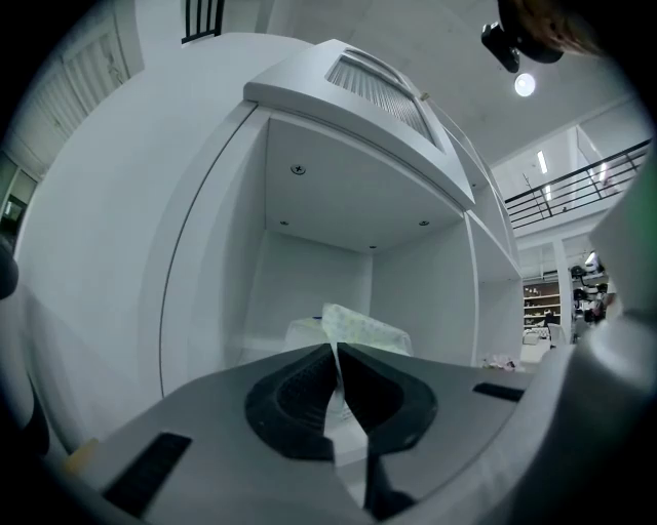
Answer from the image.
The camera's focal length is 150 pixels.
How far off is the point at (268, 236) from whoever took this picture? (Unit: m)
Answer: Approx. 0.29m.
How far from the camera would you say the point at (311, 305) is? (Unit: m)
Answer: Approx. 0.30m.
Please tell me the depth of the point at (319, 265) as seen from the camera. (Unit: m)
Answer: Approx. 0.32m.
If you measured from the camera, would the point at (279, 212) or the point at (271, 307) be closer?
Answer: The point at (279, 212).
